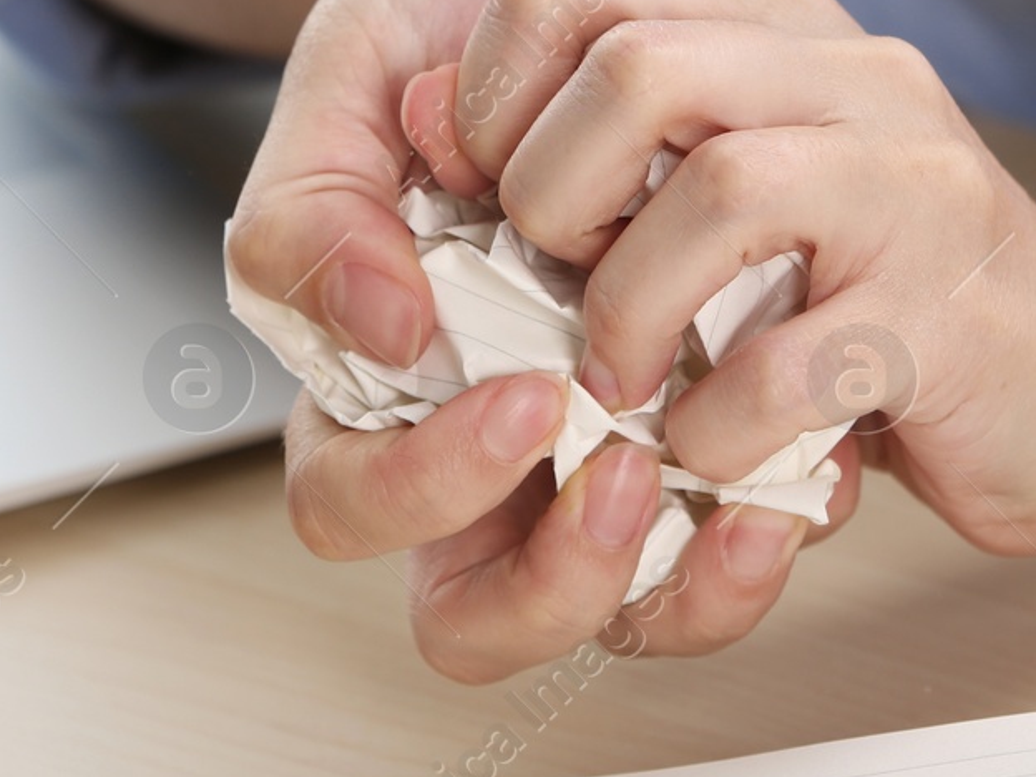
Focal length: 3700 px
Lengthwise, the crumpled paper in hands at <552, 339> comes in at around 8 cm.
